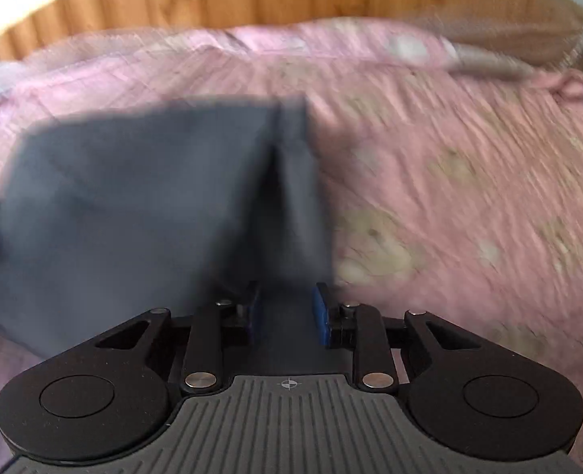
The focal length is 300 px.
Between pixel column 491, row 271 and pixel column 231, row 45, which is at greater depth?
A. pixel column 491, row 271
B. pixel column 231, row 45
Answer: B. pixel column 231, row 45
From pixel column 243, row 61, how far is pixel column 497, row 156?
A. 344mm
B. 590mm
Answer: A. 344mm
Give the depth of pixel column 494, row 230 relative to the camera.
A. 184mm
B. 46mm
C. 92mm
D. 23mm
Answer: A. 184mm
